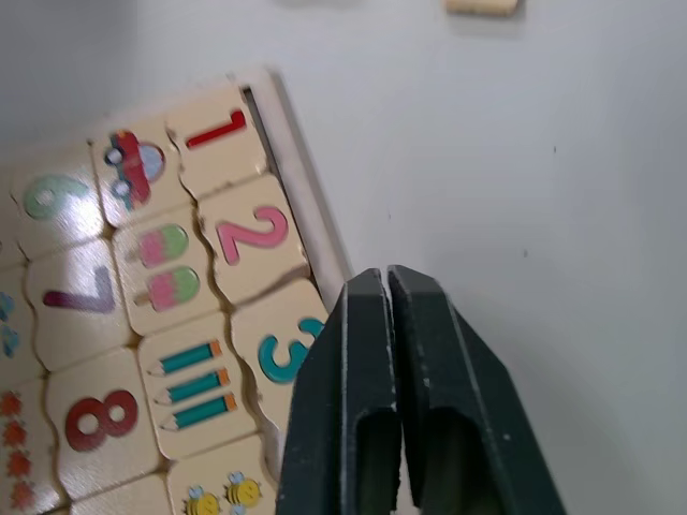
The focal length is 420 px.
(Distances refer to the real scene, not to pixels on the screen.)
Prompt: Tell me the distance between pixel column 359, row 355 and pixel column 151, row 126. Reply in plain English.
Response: It's about 0.118 m.

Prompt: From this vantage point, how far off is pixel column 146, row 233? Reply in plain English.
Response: Depth: 0.132 m.

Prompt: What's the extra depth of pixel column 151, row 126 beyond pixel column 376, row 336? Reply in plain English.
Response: Pixel column 151, row 126 is 0.072 m farther back.

